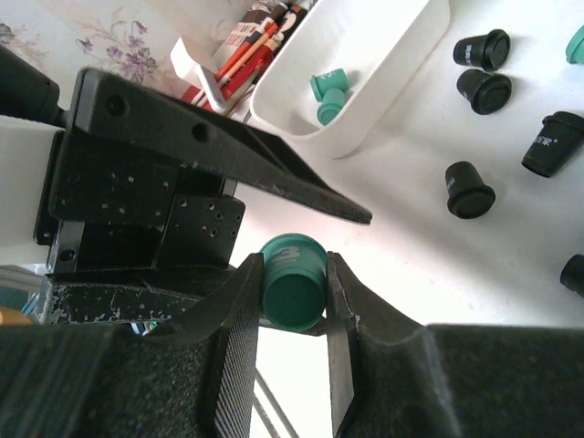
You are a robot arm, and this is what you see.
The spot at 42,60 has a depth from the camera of 0.58 m.
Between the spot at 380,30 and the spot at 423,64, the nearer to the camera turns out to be the spot at 423,64.
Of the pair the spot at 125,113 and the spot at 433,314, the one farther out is the spot at 433,314.
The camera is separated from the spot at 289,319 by 0.13 m.
